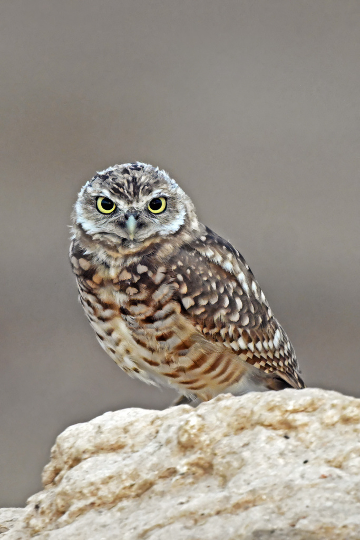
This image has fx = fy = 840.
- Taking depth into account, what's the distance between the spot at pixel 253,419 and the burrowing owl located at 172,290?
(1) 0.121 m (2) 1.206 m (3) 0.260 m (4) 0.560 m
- 1
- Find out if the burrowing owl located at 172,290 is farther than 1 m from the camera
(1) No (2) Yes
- 1
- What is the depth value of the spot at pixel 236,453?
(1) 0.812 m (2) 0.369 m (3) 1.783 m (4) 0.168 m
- 2
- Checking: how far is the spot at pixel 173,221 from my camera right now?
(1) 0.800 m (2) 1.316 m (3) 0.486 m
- 3
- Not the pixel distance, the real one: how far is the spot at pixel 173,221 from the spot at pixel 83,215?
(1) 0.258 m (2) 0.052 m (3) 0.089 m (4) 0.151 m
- 2
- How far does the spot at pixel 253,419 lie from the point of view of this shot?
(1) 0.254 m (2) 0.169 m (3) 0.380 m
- 3
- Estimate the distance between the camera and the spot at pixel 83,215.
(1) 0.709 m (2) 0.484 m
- 2
